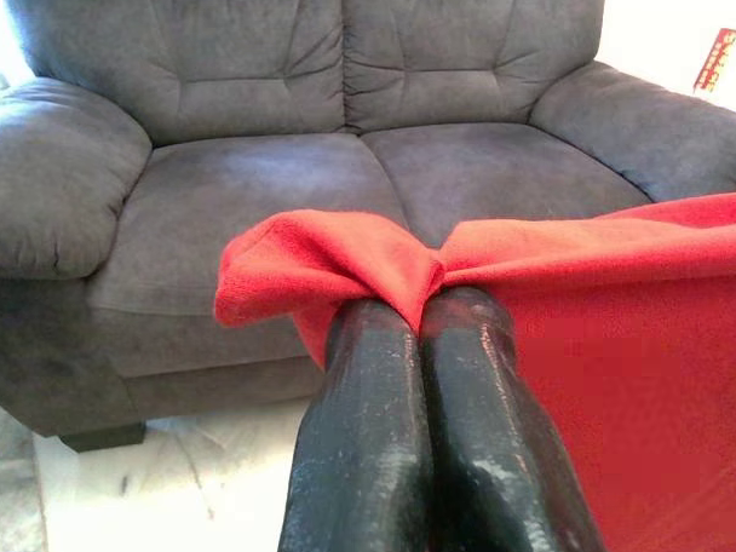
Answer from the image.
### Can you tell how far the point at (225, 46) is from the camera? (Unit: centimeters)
Its depth is about 103 cm.

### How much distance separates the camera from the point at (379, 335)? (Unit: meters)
The point at (379, 335) sits about 0.07 m away.

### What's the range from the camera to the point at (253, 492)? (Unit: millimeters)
The camera is 900 mm from the point at (253, 492).

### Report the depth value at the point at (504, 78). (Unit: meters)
Roughly 1.20 m.

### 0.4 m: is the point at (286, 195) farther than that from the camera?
yep

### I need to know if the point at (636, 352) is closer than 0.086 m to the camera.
nope

